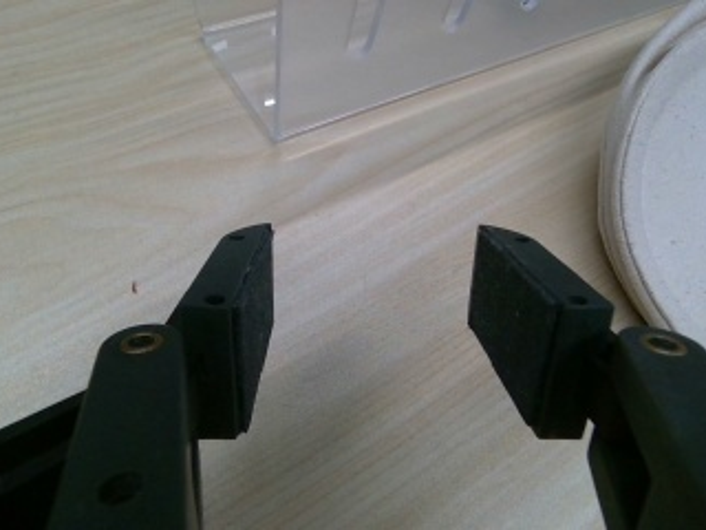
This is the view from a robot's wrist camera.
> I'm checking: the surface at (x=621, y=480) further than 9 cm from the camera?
no
